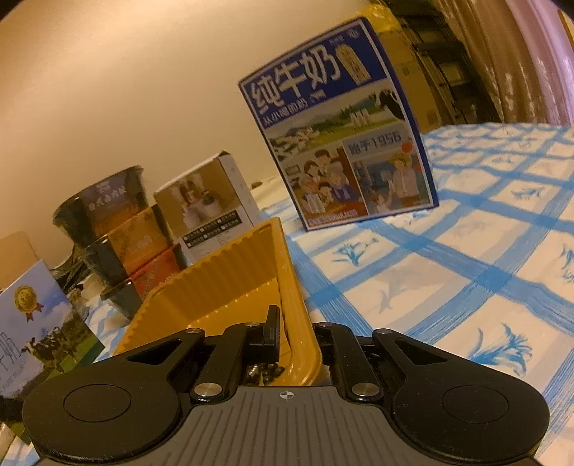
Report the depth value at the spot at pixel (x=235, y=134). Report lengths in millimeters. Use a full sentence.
Measured from the camera, the spot at pixel (x=235, y=134) is 1158 millimeters away.

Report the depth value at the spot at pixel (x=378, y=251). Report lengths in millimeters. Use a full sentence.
Measured from the camera, the spot at pixel (x=378, y=251) is 305 millimeters away.

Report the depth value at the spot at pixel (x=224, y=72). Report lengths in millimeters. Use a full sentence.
Measured from the camera, the spot at pixel (x=224, y=72) is 1058 millimeters away.

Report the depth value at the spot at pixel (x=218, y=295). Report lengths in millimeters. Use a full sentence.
Measured from the camera, the spot at pixel (x=218, y=295) is 335 millimeters away.

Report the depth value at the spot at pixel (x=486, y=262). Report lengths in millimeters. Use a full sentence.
Measured from the camera, the spot at pixel (x=486, y=262) is 195 millimeters away.

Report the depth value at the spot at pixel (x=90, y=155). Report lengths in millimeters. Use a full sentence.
Measured from the camera, the spot at pixel (x=90, y=155) is 1003 millimeters away.

